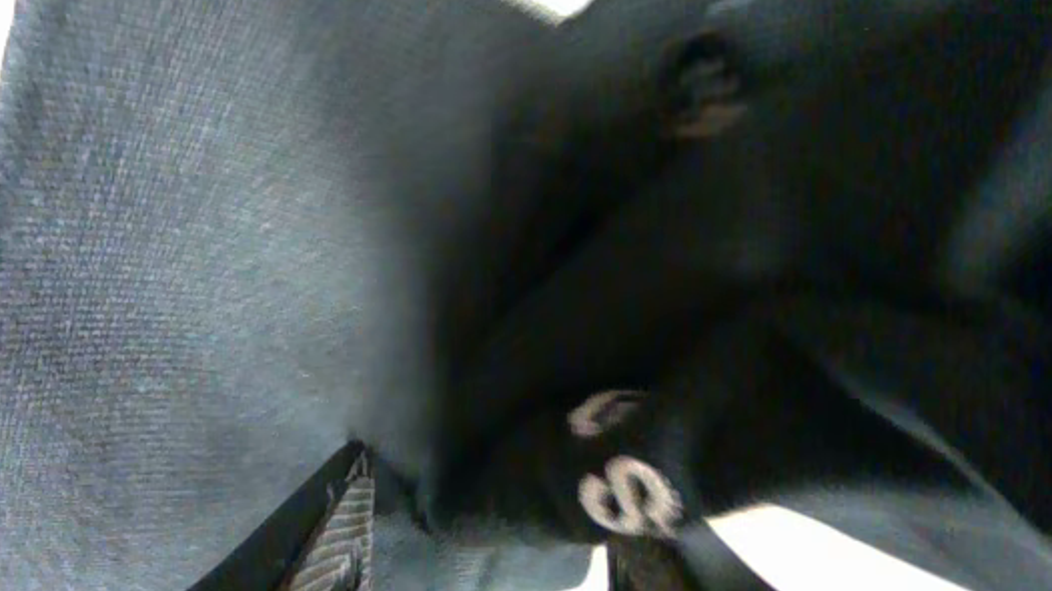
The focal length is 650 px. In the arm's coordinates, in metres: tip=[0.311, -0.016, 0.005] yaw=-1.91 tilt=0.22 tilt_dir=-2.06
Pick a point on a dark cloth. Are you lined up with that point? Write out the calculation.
Dark cloth: pixel (351, 225)
Going straight down, the gripper lands at: (457, 371)
Error right in the picture ~ -0.017 m
Error up in the picture ~ 0.029 m
Picture right, in the arm's axes = (cos(yaw), sin(yaw)) = (cos(-1.91), sin(-1.91)) = (-0.333, -0.943)
Picture up, in the arm's axes = (-sin(yaw), cos(yaw)) = (0.943, -0.333)
Move = error right * picture right + error up * picture up = -0.017 * (-0.333, -0.943) + 0.029 * (0.943, -0.333) = (0.033, 0.006) m
New position = tip + move = (0.311, -0.016) + (0.033, 0.006) = (0.344, -0.010) m
Distance to move = sqrt(0.033**2 + 0.006**2) = 0.034 m
Lined up (within 0.02 m)? 0.034 >= 0.02, so no
